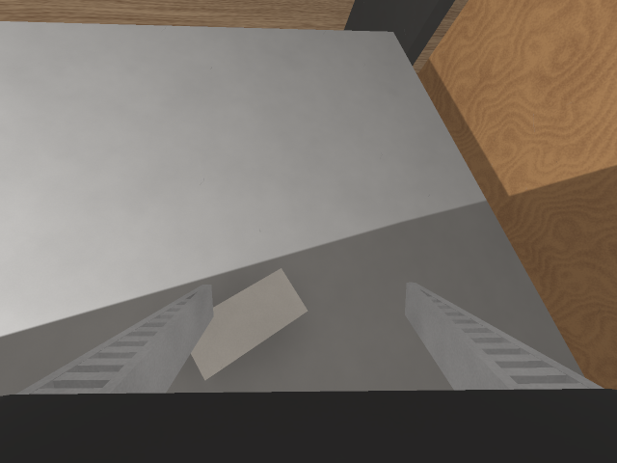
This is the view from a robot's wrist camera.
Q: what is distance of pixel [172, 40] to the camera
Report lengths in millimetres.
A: Somewhere near 330 millimetres.
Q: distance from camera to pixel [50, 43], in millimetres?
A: 290 millimetres, roughly.
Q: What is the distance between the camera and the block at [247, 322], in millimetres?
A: Maybe 190 millimetres.
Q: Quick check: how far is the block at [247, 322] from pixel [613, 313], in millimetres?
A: roughly 443 millimetres
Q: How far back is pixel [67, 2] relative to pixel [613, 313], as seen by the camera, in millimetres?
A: 862 millimetres.
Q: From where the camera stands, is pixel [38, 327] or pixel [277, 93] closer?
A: That would be pixel [38, 327].
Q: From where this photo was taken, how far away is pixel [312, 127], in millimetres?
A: Somewhere near 334 millimetres.
